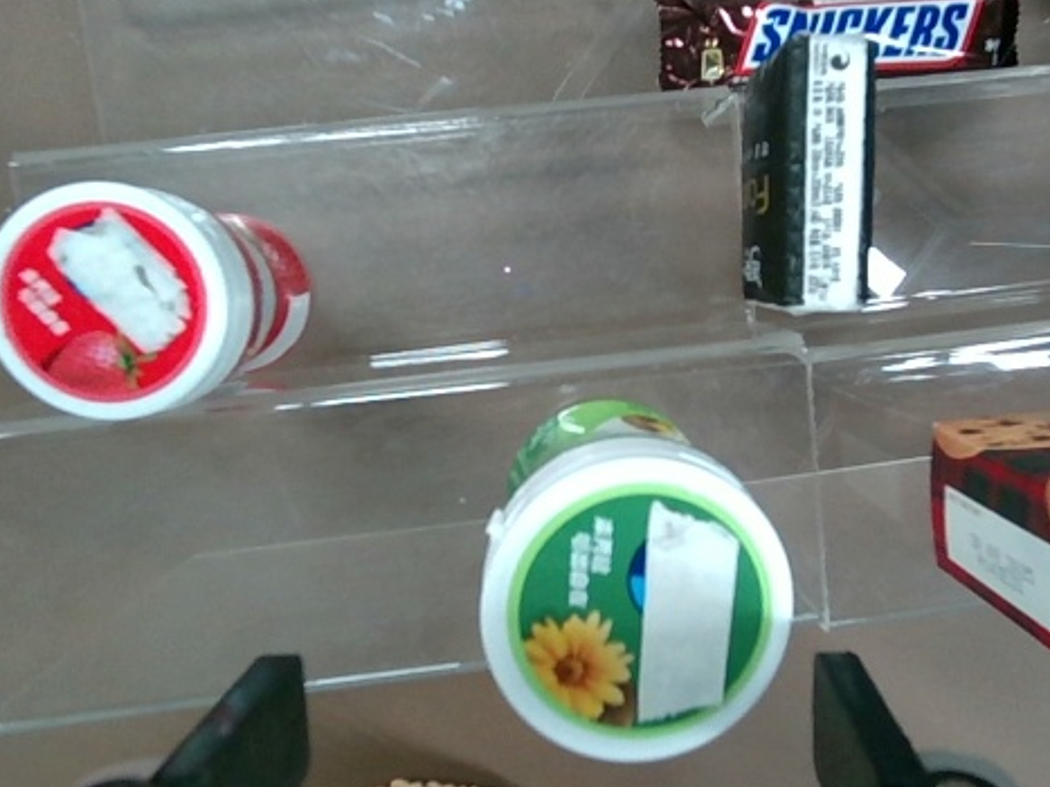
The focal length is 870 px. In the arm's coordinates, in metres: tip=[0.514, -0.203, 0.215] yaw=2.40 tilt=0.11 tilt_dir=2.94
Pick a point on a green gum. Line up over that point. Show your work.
Green gum: at (635, 590)
Going straight down, the gripper lands at: (563, 665)
Gap right in the picture ≈ 0.013 m
Gap up in the picture ≈ 0.016 m
Picture right, in the arm's axes = (cos(yaw), sin(yaw)) = (cos(2.40), sin(2.40)) = (-0.737, 0.675)
Picture up, in the arm's axes = (-sin(yaw), cos(yaw)) = (-0.675, -0.737)
Move = gap right · picture right + gap up · picture up = 0.013 · (-0.737, 0.675) + 0.016 · (-0.675, -0.737) = (-0.020, -0.003) m
New position = tip + move = (0.514, -0.203) + (-0.020, -0.003) = (0.494, -0.206) m
Length of the move = √((-0.020)² + (-0.003)²) = 0.02022 m
Already lined up (within 0.02 m)? 0.02022 ≥ 0.02, so no
